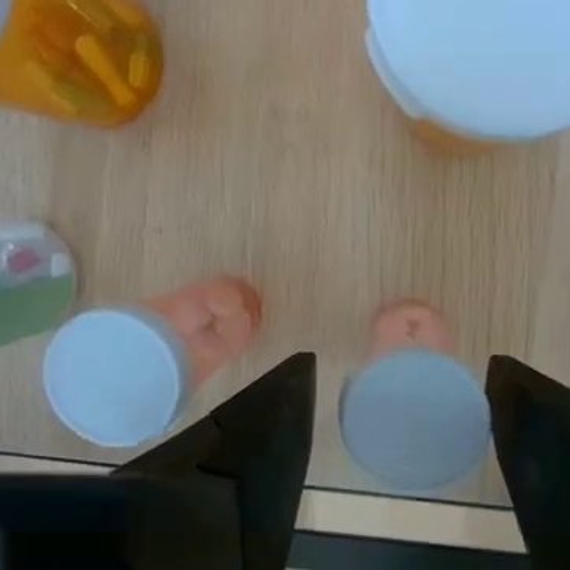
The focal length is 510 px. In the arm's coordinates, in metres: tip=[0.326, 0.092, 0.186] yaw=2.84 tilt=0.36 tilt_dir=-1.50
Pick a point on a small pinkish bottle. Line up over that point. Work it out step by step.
Small pinkish bottle: at (412, 415)
Where the gripper would land: (404, 379)
Offset right in the picture: about 0.002 m
Offset up in the picture: about 0.000 m
Picture right, in the arm's axes = (cos(yaw), sin(yaw)) = (cos(2.84), sin(2.84)) = (-0.955, 0.297)
Picture up, in the arm's axes = (-sin(yaw), cos(yaw)) = (-0.297, -0.955)
Move = offset right * picture right + offset up * picture up = 0.002 * (-0.955, 0.297) + 0.000 * (-0.297, -0.955) = (-0.002, 0.001) m
Goal = tip + move = (0.326, 0.092) + (-0.002, 0.001) = (0.324, 0.093) m
Distance to move = sqrt((-0.002)^2 + 0.001^2) = 0.002 m
Already lined up (within 0.02 m)? 0.002 < 0.02, so yes
